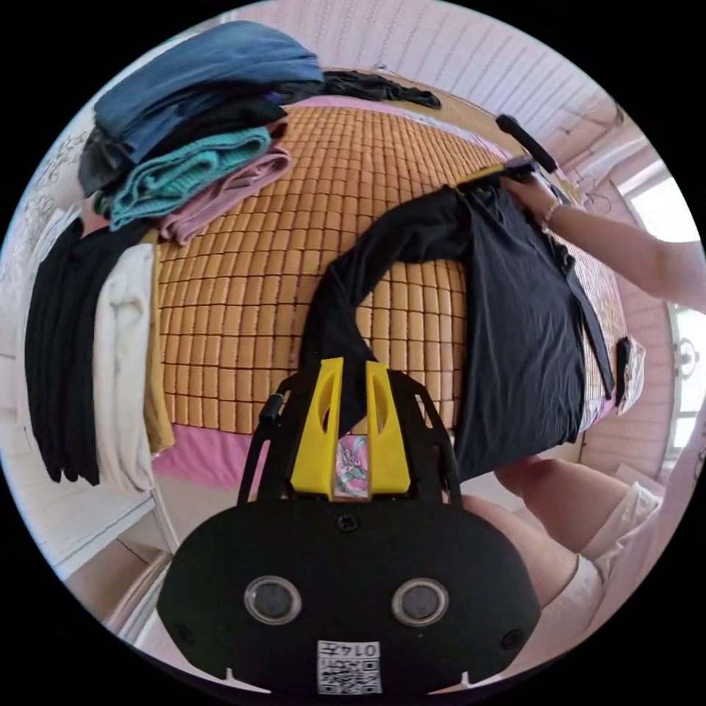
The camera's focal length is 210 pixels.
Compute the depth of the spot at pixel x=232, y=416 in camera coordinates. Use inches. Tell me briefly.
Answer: Depth: 9.3 inches.
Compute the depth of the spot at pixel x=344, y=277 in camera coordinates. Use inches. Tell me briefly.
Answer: Depth: 10.0 inches.
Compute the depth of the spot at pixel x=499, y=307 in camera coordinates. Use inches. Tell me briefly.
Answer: Depth: 12.0 inches.
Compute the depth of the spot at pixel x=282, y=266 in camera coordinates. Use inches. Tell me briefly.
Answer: Depth: 10.2 inches.
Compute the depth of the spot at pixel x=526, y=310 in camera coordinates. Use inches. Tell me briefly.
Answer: Depth: 12.6 inches.
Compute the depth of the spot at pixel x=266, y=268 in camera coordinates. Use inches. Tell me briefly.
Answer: Depth: 10.1 inches.
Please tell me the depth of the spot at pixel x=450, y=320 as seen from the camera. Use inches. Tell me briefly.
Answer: Roughly 11.3 inches.
